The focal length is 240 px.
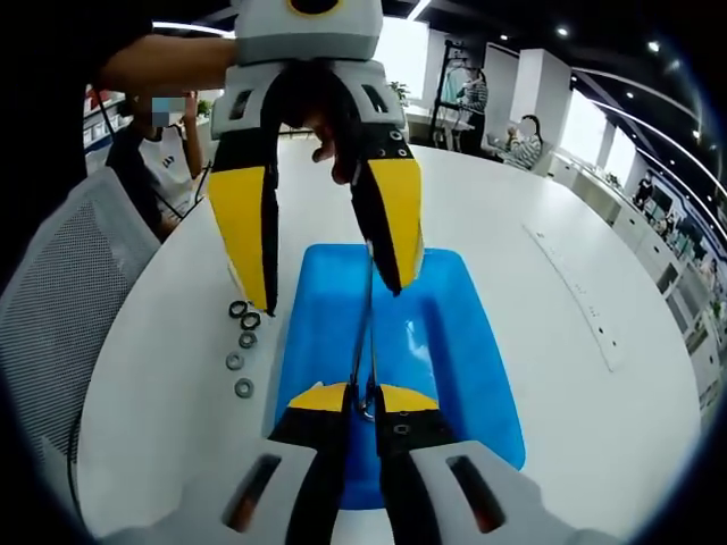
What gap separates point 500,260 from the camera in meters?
0.272

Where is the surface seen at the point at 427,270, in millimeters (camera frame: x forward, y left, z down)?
(195, -52, -6)

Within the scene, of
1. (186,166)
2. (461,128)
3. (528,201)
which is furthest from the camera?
(461,128)

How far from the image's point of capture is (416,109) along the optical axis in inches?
86.20

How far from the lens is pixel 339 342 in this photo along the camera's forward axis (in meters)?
0.178

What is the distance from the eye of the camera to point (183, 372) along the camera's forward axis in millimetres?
141

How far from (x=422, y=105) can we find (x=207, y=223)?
4189 millimetres

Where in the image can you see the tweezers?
(366,324)

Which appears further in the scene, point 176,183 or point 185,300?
point 176,183

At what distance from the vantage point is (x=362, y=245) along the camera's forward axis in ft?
0.599

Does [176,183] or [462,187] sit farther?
[176,183]

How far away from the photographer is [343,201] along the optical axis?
13.57 inches

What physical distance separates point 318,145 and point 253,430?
26.21 inches

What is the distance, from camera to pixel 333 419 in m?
0.074

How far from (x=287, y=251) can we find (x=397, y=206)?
0.640 feet

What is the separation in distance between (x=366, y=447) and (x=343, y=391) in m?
0.060

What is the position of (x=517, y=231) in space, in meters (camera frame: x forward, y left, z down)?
(0.337, -0.254, -0.077)

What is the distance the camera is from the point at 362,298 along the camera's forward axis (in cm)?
20.6
